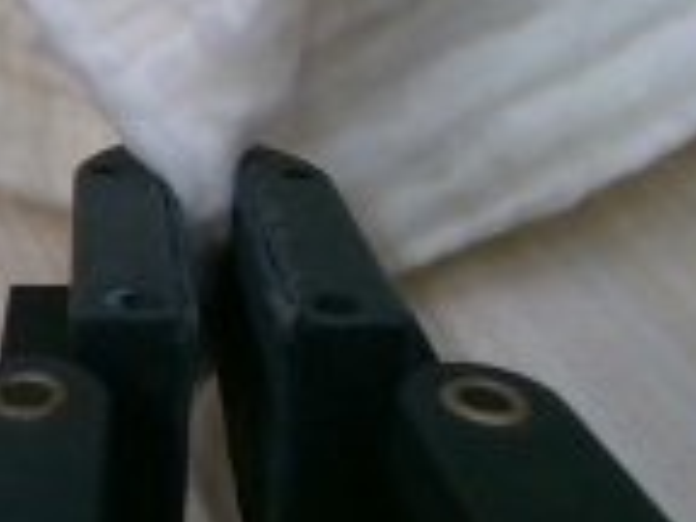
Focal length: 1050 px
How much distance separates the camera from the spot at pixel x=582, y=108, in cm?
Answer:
approx. 10.8 cm
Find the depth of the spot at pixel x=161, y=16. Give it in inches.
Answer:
approx. 3.6 in
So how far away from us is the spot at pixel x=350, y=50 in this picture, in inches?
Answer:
approx. 4.1 in
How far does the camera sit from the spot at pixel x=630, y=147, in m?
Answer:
approx. 0.109 m
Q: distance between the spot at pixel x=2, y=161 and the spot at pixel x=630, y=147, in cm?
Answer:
approx. 6.4 cm
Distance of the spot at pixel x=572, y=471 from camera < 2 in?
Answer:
no
